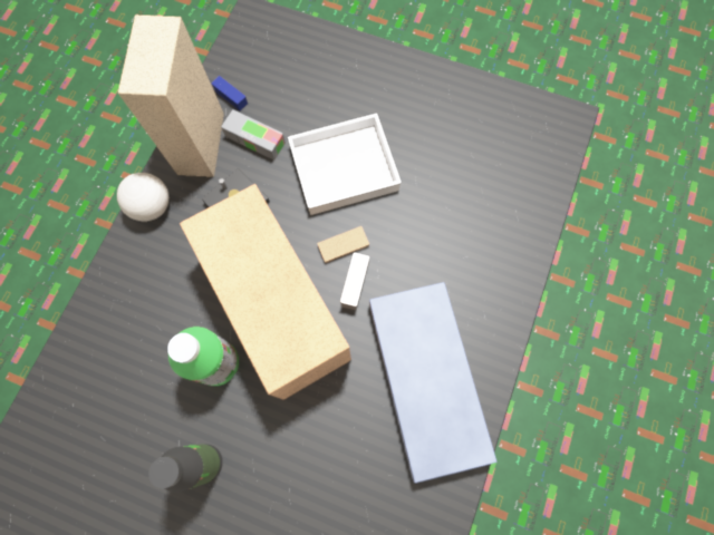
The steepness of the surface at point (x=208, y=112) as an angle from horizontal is 90°.
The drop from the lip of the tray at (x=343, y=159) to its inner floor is 2 cm.
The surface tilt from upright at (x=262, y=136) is 90°.
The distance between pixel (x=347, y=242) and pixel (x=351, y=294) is 8 cm.
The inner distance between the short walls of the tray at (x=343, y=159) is 13 cm.
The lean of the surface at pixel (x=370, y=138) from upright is 90°.
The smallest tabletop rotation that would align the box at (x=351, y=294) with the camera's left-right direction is 76°.
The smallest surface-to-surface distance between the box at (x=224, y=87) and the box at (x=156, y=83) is 2 cm.
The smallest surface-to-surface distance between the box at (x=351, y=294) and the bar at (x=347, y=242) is 1 cm.
